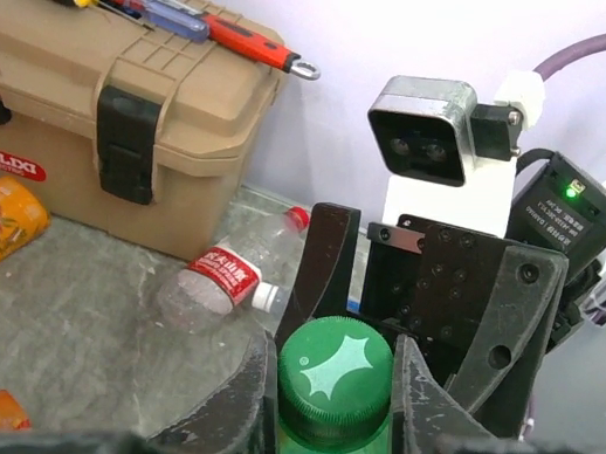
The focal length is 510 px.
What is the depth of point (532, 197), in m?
0.268
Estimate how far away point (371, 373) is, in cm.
12.1
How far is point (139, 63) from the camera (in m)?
0.439
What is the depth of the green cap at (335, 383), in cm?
12.1
